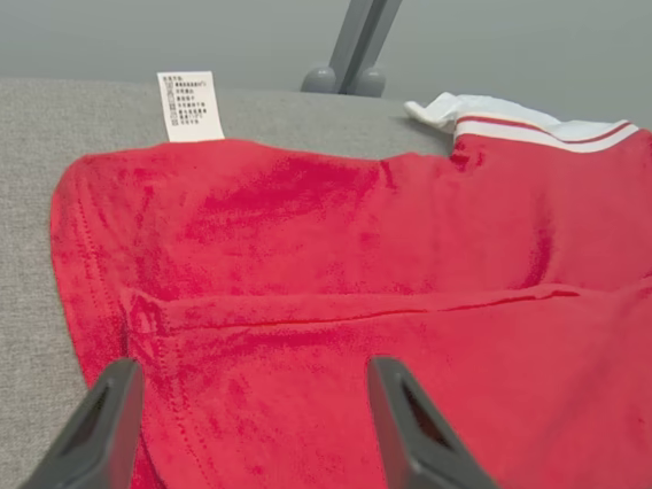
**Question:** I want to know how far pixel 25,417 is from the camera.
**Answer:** Depth: 0.166 meters.

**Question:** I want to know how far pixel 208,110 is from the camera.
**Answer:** Depth: 0.252 meters.

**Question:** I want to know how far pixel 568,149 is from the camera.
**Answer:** Depth: 0.378 meters.

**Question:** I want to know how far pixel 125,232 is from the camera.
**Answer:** Depth: 0.218 meters.

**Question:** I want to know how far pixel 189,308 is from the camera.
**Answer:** Depth: 0.178 meters.

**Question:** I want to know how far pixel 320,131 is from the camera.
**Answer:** Depth: 0.348 meters.

